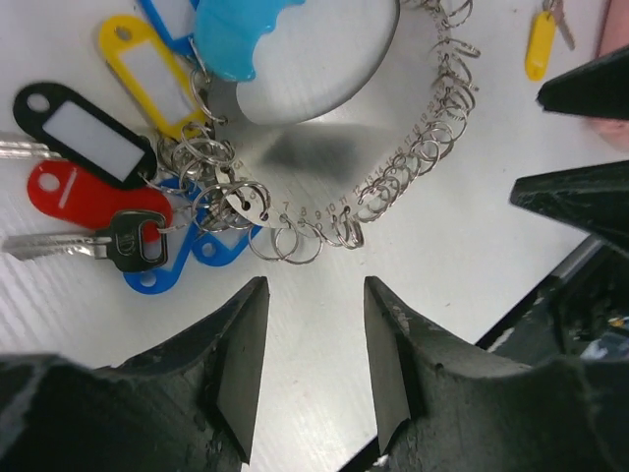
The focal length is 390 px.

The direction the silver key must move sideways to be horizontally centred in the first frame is right.
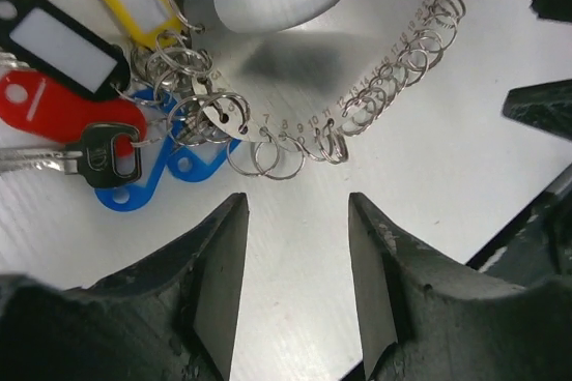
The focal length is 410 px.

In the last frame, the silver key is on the left.
